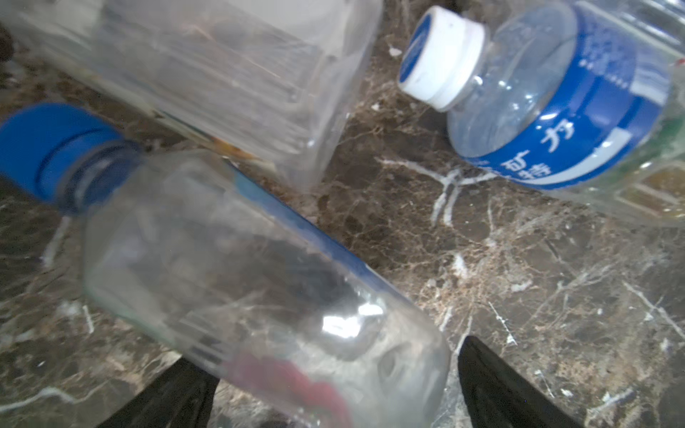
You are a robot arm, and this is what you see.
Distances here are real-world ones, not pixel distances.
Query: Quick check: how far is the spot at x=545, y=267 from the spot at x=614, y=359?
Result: 8.8 centimetres.
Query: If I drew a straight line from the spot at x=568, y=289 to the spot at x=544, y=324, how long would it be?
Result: 2.8 centimetres.
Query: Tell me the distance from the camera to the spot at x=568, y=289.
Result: 15.9 centimetres.
